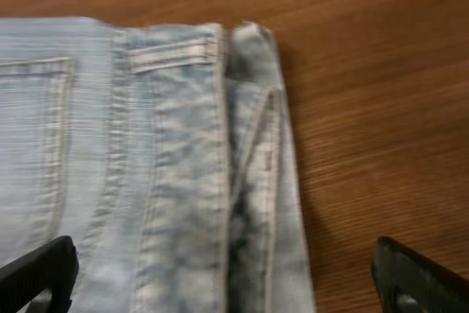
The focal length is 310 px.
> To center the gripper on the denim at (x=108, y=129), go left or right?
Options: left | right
left
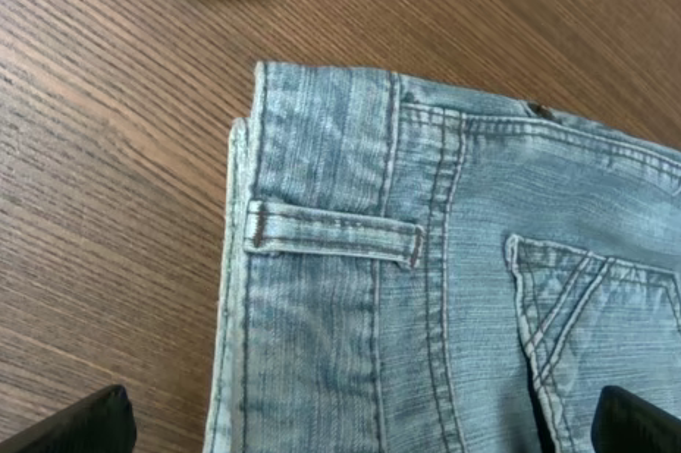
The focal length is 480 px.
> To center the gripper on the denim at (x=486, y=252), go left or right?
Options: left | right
right
